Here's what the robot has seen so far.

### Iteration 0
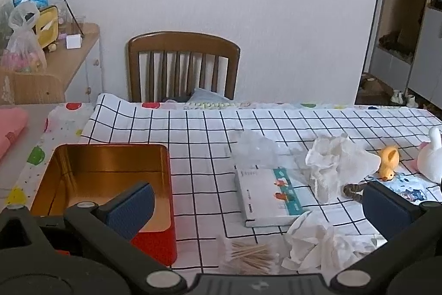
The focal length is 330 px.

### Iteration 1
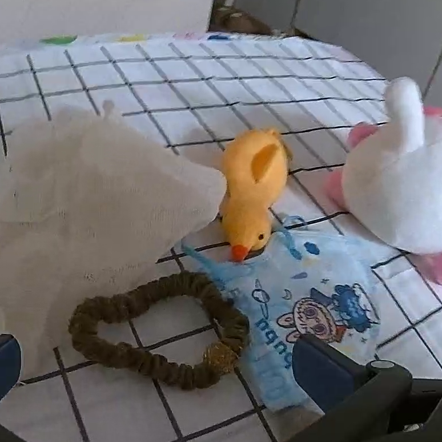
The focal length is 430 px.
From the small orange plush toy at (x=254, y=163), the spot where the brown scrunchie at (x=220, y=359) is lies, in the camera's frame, 0.034m to the left, 0.101m down and 0.082m back.
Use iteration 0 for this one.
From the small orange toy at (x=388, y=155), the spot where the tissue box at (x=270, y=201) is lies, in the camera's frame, 0.242m to the left, 0.043m down and 0.148m back.
